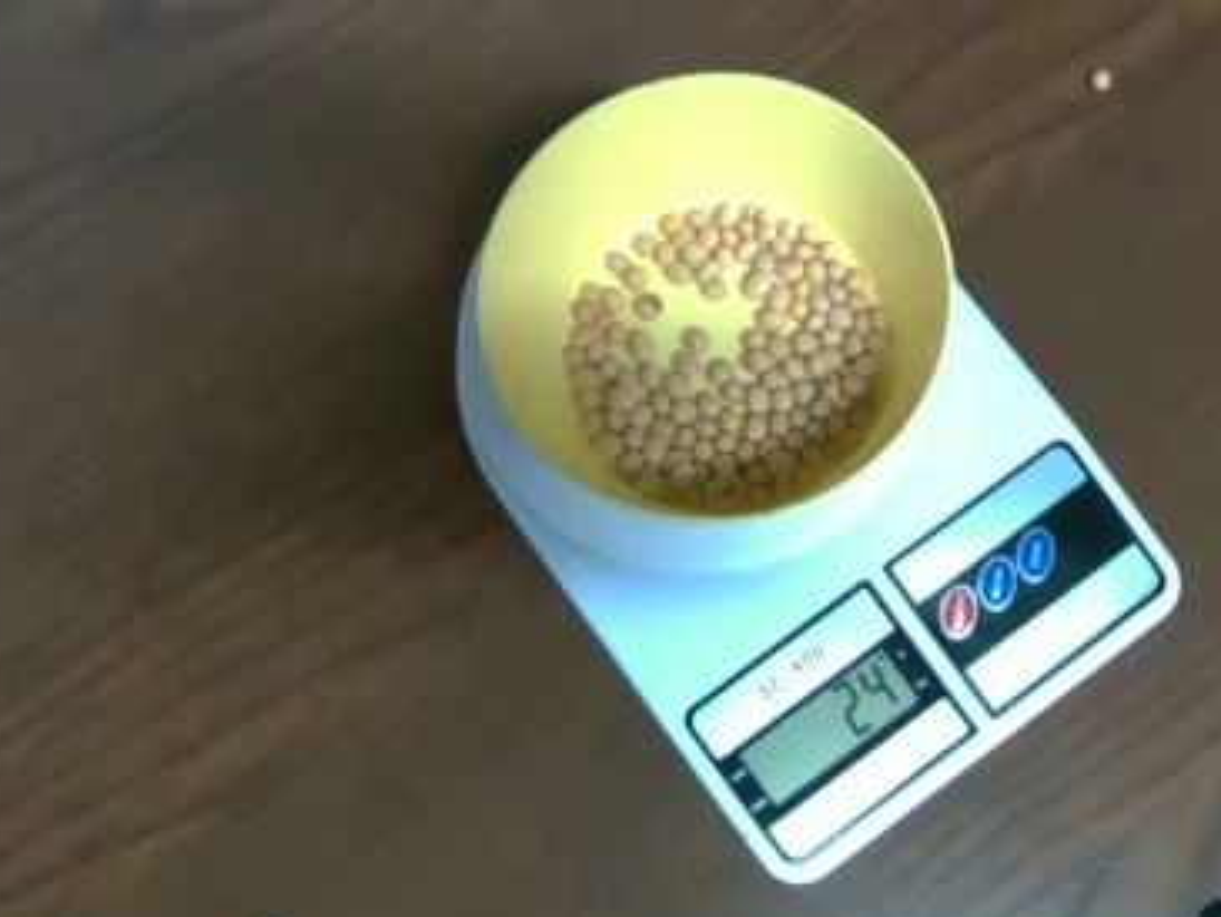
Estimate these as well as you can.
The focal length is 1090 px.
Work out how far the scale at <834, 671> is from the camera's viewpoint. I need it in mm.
317 millimeters

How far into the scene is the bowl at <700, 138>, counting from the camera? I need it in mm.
295 millimeters

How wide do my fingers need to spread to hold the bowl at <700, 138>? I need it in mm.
118 millimeters

